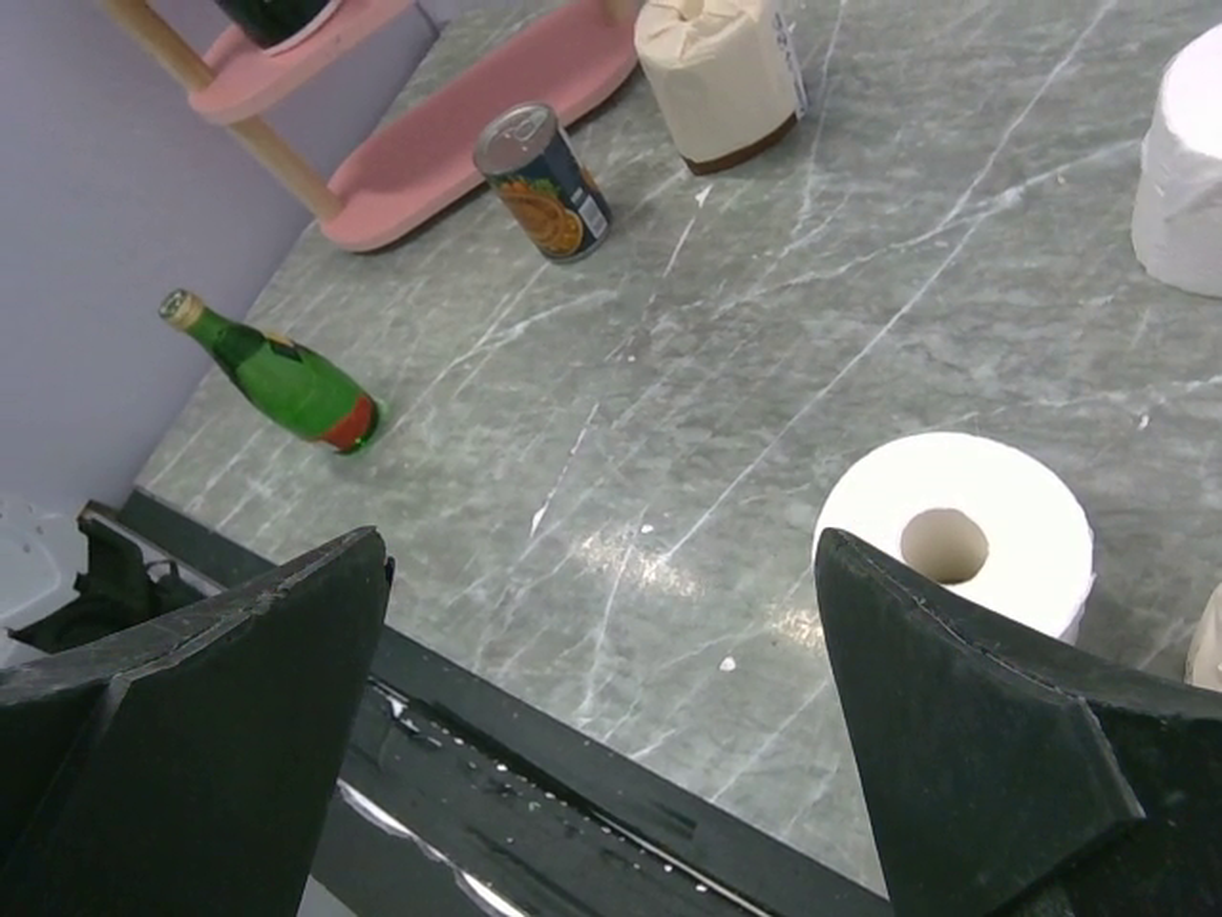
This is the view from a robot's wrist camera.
Q1. Starting above the paper towel roll at pixel (x=957, y=505), does the gripper need to move right in the image to reach the green bottle at pixel (x=281, y=377)?
A1. No

Q2. Suppose the robot spins its wrist half a turn around the camera's viewing axis. Would the small tin can at pixel (x=527, y=163) then appear right or left of the green bottle at pixel (x=281, y=377)?
A2. Left

Q3. For an arm entering from the left edge of the camera's view, which of the paper towel roll at pixel (x=957, y=505) or the small tin can at pixel (x=527, y=163) is first in line?
A3. The small tin can

Q4. Treating the image as a 2D array with row 0 at the bottom, is the green bottle at pixel (x=281, y=377) in a lower-numbered row than the small tin can at pixel (x=527, y=163)?
A4. Yes

Q5. If a sensor reports each object's distance from the lens in meters, which reading would be lower, the small tin can at pixel (x=527, y=163) or the paper towel roll at pixel (x=957, y=505)?
A5. The paper towel roll

